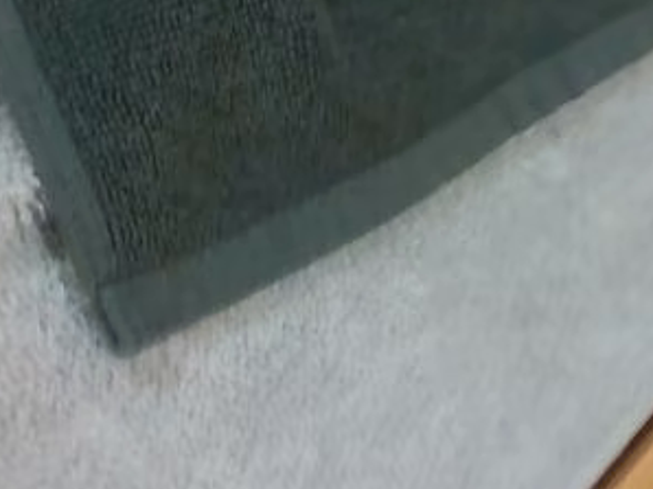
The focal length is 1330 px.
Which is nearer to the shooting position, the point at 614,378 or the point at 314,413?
the point at 314,413

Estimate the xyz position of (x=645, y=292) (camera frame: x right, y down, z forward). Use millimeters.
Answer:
(87, 13, 359)

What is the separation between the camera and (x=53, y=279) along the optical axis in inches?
10.06

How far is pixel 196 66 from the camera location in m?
0.276

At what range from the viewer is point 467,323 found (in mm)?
317

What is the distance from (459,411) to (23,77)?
4.96 inches

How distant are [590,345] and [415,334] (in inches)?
2.39

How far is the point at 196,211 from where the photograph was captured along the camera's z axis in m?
0.274

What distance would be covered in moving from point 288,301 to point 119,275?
40 mm

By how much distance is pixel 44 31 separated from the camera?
0.257 meters

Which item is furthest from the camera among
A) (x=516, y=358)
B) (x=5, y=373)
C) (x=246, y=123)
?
(x=516, y=358)

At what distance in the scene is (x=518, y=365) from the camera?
0.327 metres

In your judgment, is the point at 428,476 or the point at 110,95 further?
the point at 428,476

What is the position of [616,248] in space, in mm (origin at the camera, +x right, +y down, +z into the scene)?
(78, 1, 353)

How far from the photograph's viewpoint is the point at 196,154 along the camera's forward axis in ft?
0.901

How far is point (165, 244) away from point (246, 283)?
0.020 m

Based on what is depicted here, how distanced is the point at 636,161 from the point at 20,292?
0.592ft

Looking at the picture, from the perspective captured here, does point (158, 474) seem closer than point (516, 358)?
Yes

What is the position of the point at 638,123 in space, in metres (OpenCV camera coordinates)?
(0.086, -0.033, 0.362)

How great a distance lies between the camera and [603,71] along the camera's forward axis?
13.96 inches

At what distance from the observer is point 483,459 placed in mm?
317

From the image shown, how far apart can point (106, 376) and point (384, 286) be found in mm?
71

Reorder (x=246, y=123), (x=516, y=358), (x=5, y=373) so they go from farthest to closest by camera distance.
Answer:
1. (x=516, y=358)
2. (x=246, y=123)
3. (x=5, y=373)
